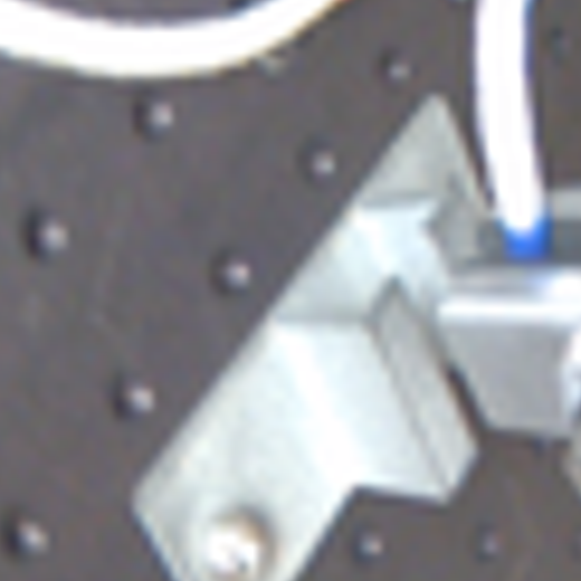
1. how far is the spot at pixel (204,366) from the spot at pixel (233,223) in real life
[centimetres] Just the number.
1.9
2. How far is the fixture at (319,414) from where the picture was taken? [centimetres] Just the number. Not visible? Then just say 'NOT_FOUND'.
17.9
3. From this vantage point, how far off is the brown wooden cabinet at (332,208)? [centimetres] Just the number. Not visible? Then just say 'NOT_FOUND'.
NOT_FOUND
